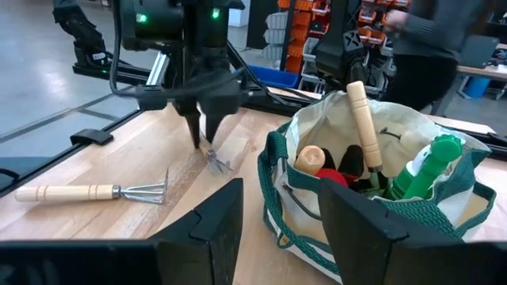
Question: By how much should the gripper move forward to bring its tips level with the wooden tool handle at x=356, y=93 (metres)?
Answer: 0.165 metres

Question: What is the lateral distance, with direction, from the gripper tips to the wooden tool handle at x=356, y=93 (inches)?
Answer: right 3.6 inches

